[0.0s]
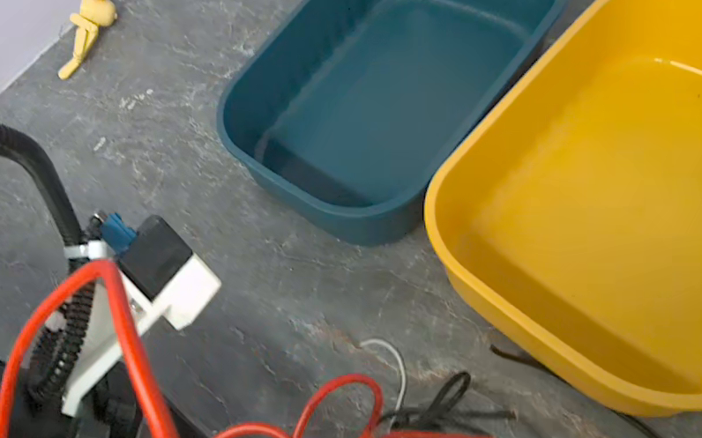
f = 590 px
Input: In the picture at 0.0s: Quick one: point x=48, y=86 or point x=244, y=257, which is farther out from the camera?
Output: Point x=48, y=86
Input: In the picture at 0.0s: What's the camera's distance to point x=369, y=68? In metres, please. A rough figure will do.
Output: 0.51 meters
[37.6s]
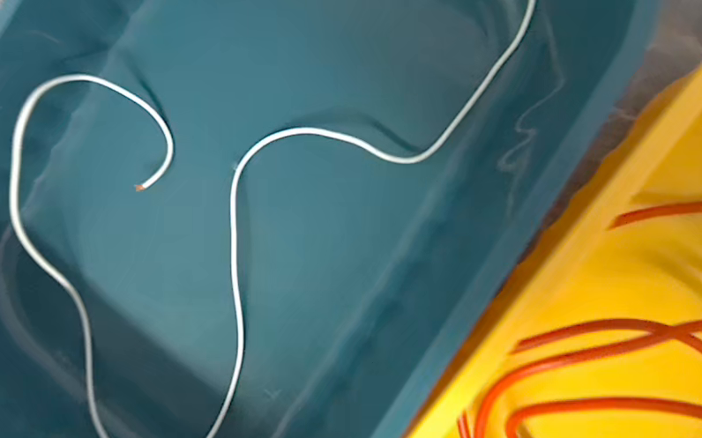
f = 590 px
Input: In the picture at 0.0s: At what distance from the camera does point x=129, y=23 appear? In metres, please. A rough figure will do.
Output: 0.59 meters
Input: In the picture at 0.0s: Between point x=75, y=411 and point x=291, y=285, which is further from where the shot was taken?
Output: Point x=291, y=285
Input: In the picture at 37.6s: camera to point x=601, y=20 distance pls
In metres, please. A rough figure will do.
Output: 0.19 meters
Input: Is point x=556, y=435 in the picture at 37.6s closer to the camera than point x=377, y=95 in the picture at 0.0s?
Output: Yes
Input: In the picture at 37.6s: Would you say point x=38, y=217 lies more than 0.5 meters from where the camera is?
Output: No
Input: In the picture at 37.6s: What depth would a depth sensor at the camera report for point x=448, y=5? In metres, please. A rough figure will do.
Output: 0.23 meters
